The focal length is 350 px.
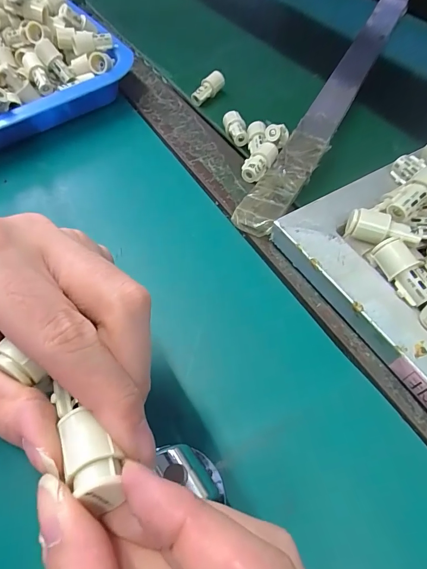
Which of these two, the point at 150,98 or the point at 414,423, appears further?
the point at 150,98

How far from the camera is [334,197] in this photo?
0.27 metres

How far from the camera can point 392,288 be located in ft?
0.73

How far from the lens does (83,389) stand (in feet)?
0.34

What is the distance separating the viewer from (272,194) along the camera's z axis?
0.29m

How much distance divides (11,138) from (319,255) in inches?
12.14

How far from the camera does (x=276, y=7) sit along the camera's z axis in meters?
0.57

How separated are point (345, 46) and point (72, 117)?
0.32m

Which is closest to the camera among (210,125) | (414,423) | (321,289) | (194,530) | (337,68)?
(194,530)

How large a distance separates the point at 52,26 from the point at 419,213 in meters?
0.41

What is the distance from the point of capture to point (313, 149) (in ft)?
1.05

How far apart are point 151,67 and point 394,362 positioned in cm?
42.2

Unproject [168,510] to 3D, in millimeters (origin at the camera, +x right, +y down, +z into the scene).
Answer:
(-11, 57, 86)

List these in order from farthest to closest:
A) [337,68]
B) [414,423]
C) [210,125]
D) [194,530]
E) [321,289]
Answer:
1. [337,68]
2. [210,125]
3. [321,289]
4. [414,423]
5. [194,530]

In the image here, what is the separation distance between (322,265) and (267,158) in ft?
0.42

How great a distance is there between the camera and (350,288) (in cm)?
22.3

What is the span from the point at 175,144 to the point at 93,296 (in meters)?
0.27

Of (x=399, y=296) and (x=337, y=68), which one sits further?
(x=337, y=68)

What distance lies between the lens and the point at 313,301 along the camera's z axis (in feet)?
0.81

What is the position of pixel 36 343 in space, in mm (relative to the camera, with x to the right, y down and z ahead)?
(-51, 17, 100)

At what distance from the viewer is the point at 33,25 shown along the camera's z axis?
1.143 feet

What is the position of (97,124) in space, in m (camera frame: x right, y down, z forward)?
(-0.125, -0.171, 0.380)

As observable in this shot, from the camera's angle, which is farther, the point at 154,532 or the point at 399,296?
the point at 399,296
